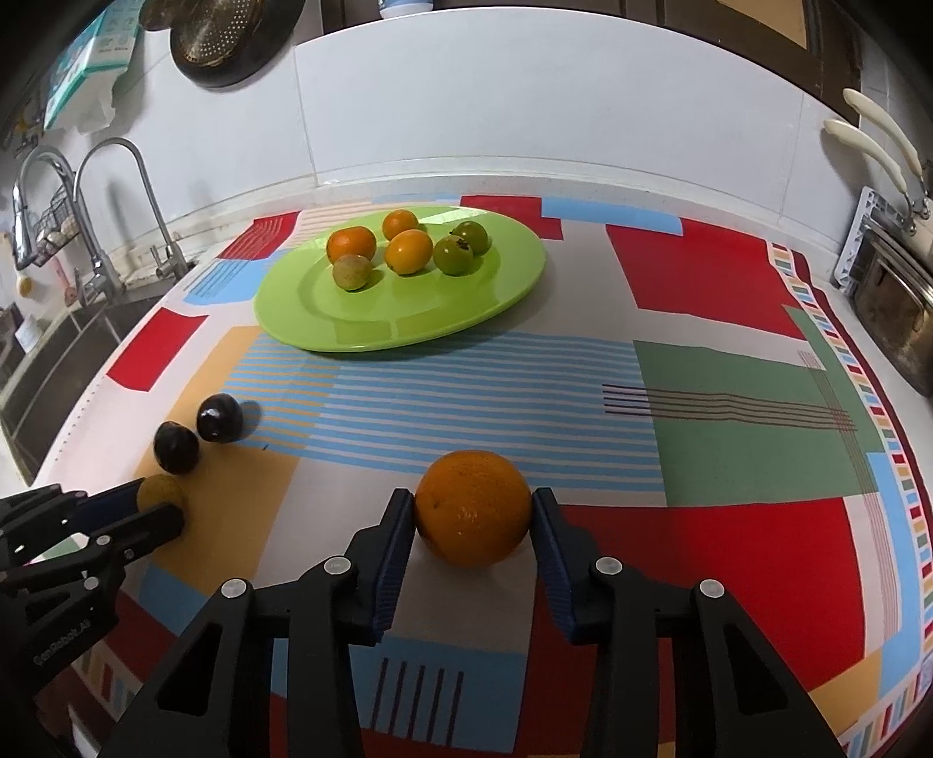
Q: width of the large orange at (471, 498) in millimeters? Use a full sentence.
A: The large orange at (471, 498) is approximately 36mm in width.
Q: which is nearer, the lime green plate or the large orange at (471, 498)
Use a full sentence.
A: Of the lime green plate and the large orange at (471, 498), the shallower in depth is the large orange.
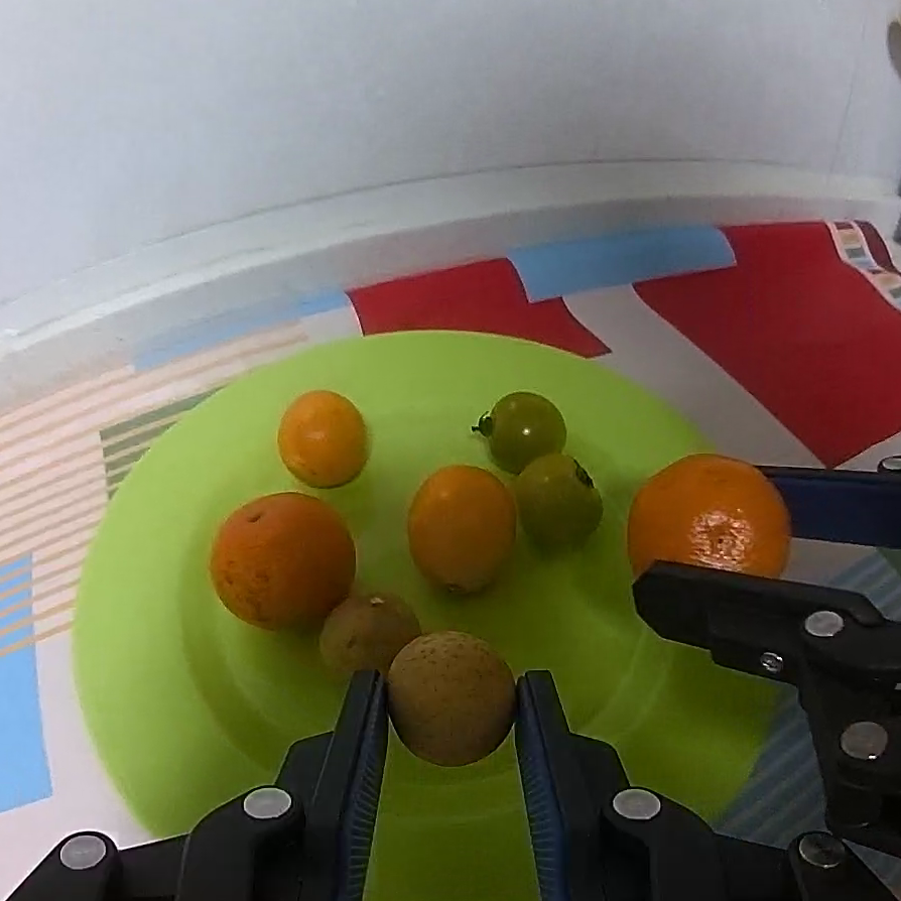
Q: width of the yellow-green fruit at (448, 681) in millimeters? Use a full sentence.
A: The yellow-green fruit at (448, 681) is approximately 23mm in width.
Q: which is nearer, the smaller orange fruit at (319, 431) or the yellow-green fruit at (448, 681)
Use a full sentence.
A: Of the smaller orange fruit at (319, 431) and the yellow-green fruit at (448, 681), the shallower in depth is the yellow-green fruit.
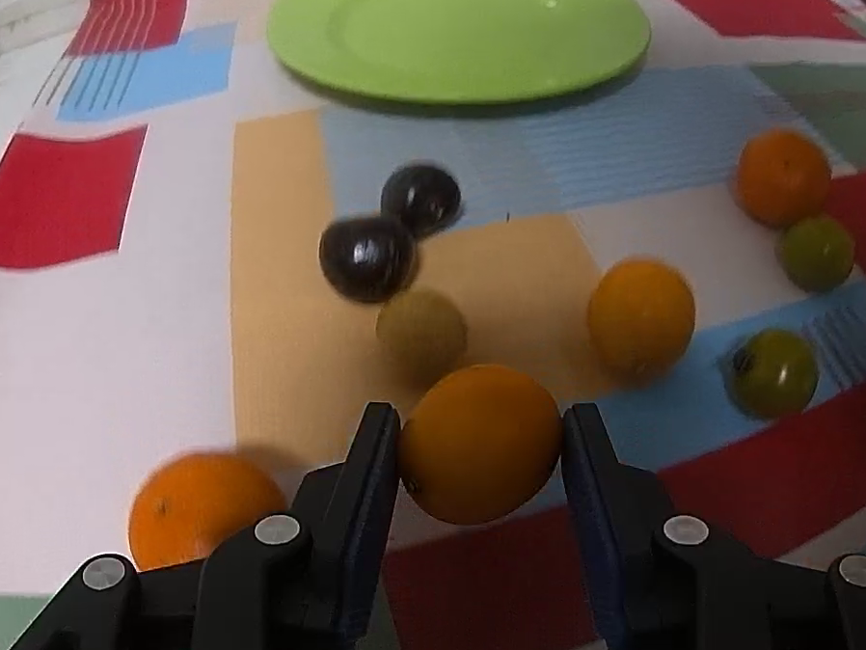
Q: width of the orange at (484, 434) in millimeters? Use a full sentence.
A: The orange at (484, 434) is approximately 33mm in width.
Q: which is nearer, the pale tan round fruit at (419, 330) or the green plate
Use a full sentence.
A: Of the pale tan round fruit at (419, 330) and the green plate, the shallower in depth is the pale tan round fruit.
